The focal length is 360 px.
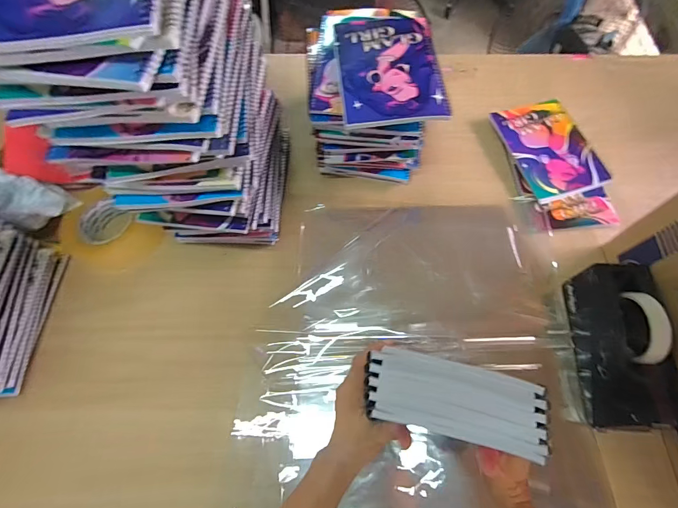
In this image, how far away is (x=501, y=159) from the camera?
641 mm

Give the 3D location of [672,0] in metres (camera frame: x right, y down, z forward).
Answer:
(1.134, -0.862, 1.110)

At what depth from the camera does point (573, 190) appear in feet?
1.96

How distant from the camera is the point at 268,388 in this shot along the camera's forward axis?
51.5 centimetres

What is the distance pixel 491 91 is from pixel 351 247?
0.46 meters

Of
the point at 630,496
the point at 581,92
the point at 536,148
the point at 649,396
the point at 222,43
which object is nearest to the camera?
the point at 222,43

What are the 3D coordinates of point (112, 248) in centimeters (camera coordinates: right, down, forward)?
(-34.7, -1.0, 58.6)

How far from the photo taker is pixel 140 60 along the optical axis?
258 mm

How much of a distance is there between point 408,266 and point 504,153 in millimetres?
292

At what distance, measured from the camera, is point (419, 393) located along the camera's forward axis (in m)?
0.31

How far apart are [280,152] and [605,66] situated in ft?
2.38

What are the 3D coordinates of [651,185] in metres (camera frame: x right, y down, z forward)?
(0.663, -0.146, 0.712)

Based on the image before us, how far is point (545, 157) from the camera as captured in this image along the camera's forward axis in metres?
0.63

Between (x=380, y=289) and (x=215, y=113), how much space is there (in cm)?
35.6

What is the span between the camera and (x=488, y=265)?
1.869ft

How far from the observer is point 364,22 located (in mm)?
556

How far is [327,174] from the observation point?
0.65 metres

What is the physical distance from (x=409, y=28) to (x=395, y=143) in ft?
0.62

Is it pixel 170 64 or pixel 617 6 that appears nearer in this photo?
pixel 170 64

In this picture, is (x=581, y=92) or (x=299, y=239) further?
(x=581, y=92)

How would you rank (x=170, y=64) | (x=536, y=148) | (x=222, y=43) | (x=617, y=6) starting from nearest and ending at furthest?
1. (x=170, y=64)
2. (x=222, y=43)
3. (x=536, y=148)
4. (x=617, y=6)

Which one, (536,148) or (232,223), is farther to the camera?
(536,148)

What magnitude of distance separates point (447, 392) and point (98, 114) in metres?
0.36
